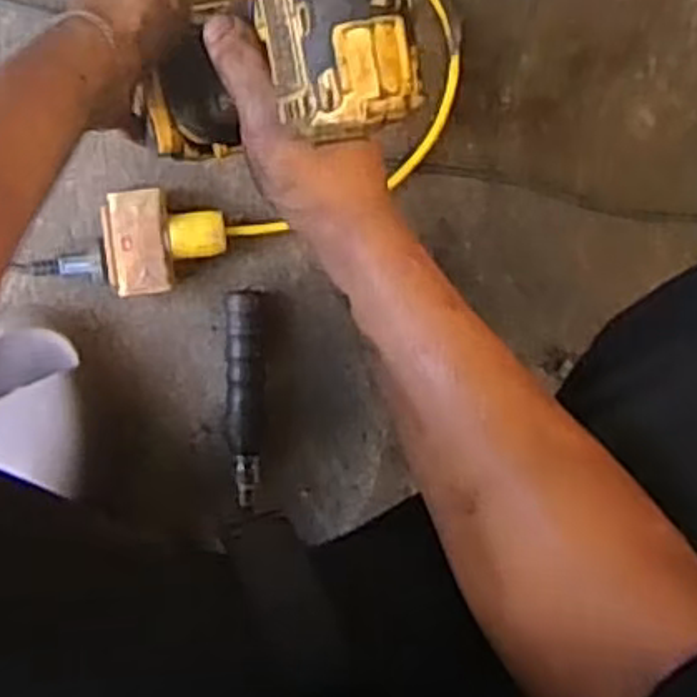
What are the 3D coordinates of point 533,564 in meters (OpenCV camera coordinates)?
(0.072, 0.085, 0.419)

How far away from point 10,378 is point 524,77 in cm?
45.3

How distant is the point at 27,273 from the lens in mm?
740

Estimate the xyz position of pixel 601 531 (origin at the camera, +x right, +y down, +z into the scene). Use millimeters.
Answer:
(98, 71, 416)

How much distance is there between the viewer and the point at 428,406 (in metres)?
0.446

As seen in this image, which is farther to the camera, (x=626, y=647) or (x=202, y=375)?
(x=202, y=375)

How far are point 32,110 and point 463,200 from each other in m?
0.450

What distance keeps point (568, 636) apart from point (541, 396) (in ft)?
0.311

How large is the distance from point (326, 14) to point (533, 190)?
0.453 meters

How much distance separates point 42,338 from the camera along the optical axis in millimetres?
707

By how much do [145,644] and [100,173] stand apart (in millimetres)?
442

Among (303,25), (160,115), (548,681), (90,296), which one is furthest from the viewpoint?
(90,296)

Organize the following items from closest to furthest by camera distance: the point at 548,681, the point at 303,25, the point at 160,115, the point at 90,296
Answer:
1. the point at 303,25
2. the point at 548,681
3. the point at 160,115
4. the point at 90,296

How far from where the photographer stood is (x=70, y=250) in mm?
745

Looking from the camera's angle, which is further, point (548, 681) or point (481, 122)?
point (481, 122)

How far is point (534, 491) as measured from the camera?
1.394 feet

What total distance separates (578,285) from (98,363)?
38.0 centimetres

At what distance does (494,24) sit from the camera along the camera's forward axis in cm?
77.4

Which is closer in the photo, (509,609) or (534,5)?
(509,609)

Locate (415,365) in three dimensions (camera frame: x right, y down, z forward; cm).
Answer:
(2.8, 0.7, 44.9)

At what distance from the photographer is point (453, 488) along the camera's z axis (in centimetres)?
44.0

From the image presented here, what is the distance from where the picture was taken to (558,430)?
0.433 meters

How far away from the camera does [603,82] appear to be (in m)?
0.798
